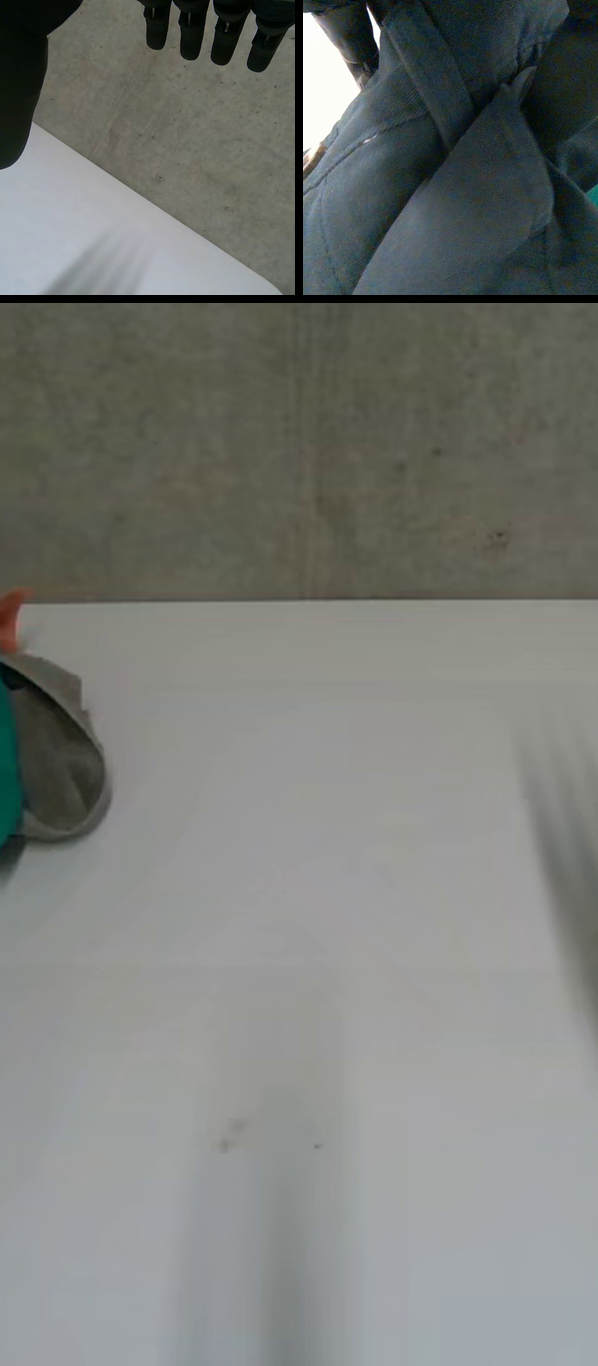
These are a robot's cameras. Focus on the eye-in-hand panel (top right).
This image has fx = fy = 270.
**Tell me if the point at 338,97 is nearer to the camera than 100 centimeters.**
Yes

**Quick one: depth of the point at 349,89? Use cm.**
54.6 centimeters

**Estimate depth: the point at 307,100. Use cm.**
54.3 centimeters

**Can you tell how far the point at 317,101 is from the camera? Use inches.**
21.4 inches

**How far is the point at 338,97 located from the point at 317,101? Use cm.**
3.8 centimeters

